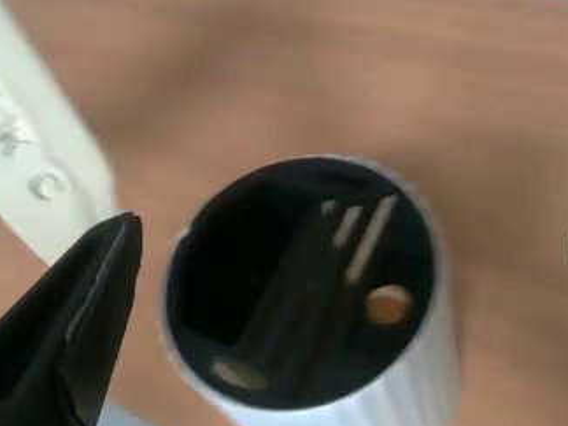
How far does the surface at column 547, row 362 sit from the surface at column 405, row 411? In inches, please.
7.8 inches
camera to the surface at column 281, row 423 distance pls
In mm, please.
271 millimeters
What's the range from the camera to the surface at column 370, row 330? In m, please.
0.266 meters
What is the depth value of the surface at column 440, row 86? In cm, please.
62.8 centimeters
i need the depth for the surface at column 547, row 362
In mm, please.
433 millimeters
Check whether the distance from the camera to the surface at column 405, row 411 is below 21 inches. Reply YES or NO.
YES
